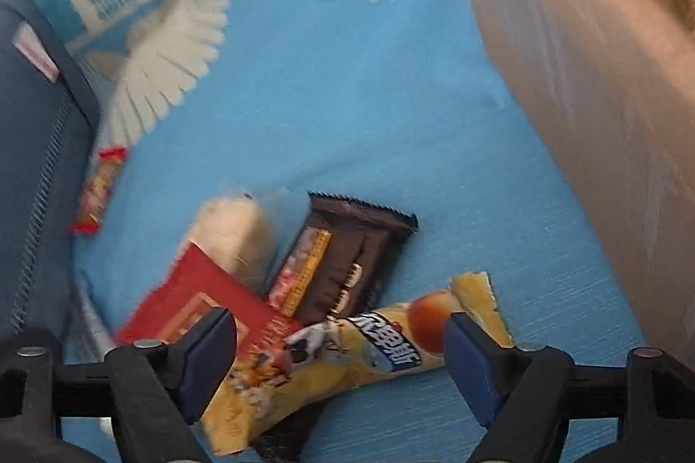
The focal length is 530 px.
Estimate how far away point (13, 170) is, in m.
0.33
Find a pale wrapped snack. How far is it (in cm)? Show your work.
Position in the image: (232, 232)
Edges: (190, 225), (273, 249)
Apparent size = sqrt((273 - 190)**2 + (249 - 225)**2) = 86 px
Actual size ~ 4.2 cm
Distance from the camera = focal length * actual size / apparent size = 530 * 4.2 / 86 = 25.9 cm
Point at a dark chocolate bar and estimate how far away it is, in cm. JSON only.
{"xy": [346, 259], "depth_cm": 22.0}
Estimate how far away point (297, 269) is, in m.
0.23
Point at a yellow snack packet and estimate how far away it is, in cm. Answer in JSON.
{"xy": [346, 359], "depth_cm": 17.8}
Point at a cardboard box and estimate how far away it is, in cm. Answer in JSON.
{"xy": [592, 20], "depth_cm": 10.0}
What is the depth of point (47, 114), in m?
0.39
